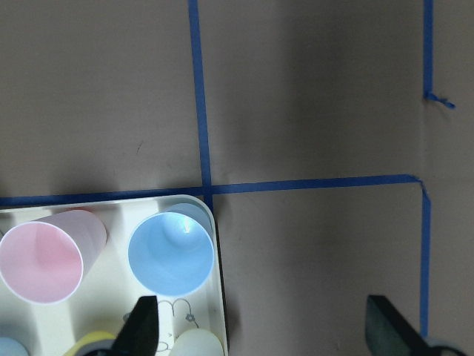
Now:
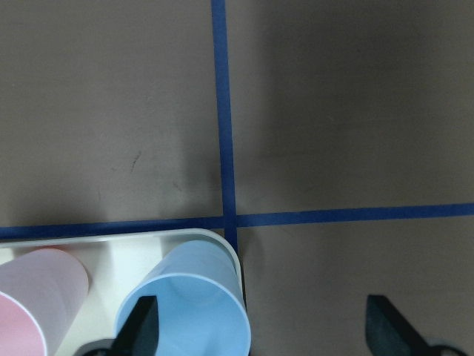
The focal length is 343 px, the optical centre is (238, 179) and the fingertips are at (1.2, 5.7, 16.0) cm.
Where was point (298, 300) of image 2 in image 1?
[259, 248]
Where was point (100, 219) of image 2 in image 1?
[114, 189]
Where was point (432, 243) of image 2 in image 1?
[356, 206]
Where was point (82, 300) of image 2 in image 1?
[103, 247]
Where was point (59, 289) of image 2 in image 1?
[89, 232]
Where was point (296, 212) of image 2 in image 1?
[255, 183]
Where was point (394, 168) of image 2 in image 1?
[325, 151]
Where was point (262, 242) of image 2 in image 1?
[231, 205]
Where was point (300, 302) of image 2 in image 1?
[260, 249]
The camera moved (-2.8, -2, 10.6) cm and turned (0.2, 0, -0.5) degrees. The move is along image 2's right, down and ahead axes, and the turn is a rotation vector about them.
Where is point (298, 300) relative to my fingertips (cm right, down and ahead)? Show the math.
Match in image 1: (259, 248)
Lens distortion: small
Corrected for the turn = (259, 248) rotated by (-0.2, 0, 0.5) degrees = (258, 249)
Shift in y = 249 - 300 = -51 px
Pixels from centre = 249 - 179 = 70 px
Depth = (focal length × move down - pixels from centre × move ahead) / shift = (343 × (-2) - 70 × 10.6) / (-51) = (-686 - 742) / (-51) = -1428 / (-51) = 28.0 cm
Right of the camera = (x - centre x) × depth / focal length = (298 - 238) × 28.0 / 343 = 4.9 cm
Down from the camera = (y - centre y) × depth / focal length = (300 - 179) × 28.0 / 343 = 9.9 cm
Offset = (right, down, depth) - fingertips = (4.9, 9.9, 28.0) - (1.2, 5.7, 16.0) = (3.7, 4.2, 12.0) cm
Between the fingers? no
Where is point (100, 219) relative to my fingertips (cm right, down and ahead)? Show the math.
Match in image 1: (114, 189)
Lens distortion: small
Corrected for the turn = (114, 189) rotated by (-0.2, 0, 0.5) degrees = (114, 189)
Shift in y = 189 - 219 = -30 px
Pixels from centre = 189 - 179 = 10 px
Depth = (focal length × move down - pixels from centre × move ahead) / shift = (343 × (-2) - 10 × 10.6) / (-30) = (-686 - 106) / (-30) = -792 / (-30) = 26.4 cm
Right of the camera = (x - centre x) × depth / focal length = (100 - 238) × 26.4 / 343 = -10.6 cm
Down from the camera = (y - centre y) × depth / focal length = (219 - 179) × 26.4 / 343 = 3.1 cm
Offset = (right, down, depth) - fingertips = (-10.6, 3.1, 26.4) - (1.2, 5.7, 16.0) = (-11.8, -2.6, 10.4) cm
Between the fingers? no
